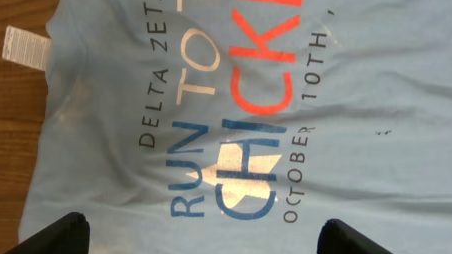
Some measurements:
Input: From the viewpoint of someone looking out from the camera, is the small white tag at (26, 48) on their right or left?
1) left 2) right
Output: 1
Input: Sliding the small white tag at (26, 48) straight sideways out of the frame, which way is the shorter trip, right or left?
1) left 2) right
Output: 1
